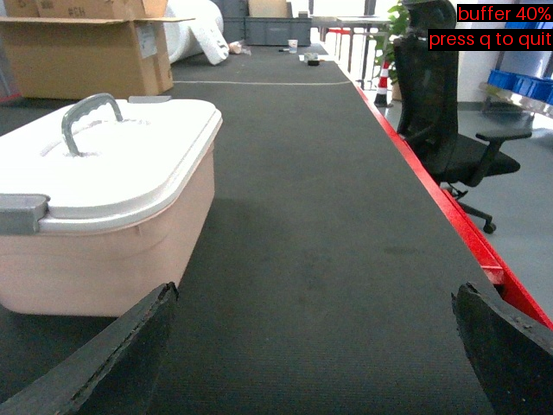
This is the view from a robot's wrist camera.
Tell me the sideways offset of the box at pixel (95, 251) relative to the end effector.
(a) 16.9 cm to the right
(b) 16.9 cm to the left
(b) 16.9 cm to the left
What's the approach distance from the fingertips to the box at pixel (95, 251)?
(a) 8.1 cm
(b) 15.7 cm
(b) 15.7 cm
